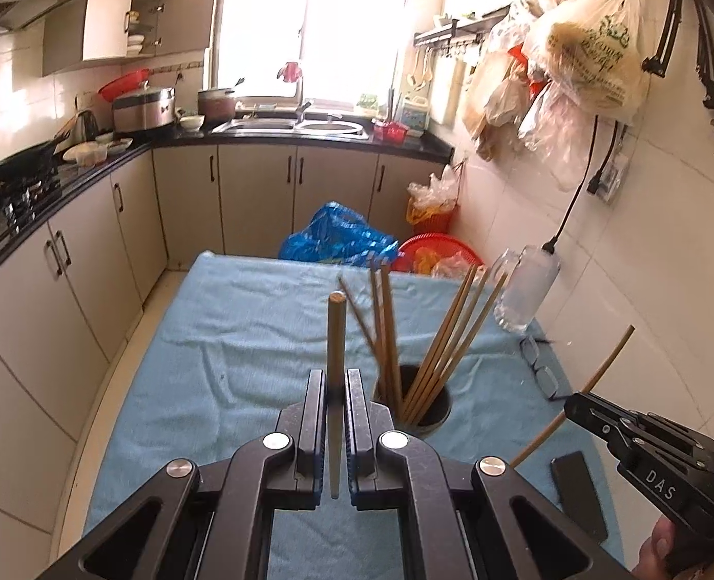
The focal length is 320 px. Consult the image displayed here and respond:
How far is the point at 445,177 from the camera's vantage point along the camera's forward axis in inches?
46.40

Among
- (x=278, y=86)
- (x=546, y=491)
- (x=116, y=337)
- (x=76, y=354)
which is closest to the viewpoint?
(x=546, y=491)

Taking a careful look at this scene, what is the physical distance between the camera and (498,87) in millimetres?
752

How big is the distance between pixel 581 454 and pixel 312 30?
2.148 metres

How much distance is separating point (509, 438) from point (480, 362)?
14.2 centimetres

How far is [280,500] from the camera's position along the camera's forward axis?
0.064 m

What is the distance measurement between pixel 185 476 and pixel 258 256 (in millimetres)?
1648

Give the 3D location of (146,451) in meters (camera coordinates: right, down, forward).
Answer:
(-0.241, 0.188, 0.269)

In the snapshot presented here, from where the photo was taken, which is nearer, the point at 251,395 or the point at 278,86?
the point at 251,395

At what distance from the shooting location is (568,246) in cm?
64.4

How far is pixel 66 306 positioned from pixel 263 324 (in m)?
0.856

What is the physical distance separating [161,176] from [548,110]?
1.586 meters

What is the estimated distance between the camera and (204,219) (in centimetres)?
144.9

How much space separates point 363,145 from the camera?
130.5 centimetres

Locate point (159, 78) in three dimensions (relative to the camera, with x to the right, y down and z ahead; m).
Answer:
(-1.173, -1.315, 1.317)

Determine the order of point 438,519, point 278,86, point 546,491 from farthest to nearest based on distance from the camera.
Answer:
1. point 278,86
2. point 546,491
3. point 438,519

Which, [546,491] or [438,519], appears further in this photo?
[546,491]

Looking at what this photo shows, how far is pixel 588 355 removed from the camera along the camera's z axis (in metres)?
0.553

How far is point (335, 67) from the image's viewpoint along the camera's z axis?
5.081 feet

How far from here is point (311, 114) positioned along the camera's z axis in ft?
5.272

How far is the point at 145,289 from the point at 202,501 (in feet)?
5.343

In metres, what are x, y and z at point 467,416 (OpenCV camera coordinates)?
(0.157, 0.175, 0.398)

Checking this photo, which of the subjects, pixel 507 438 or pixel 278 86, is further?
pixel 278 86
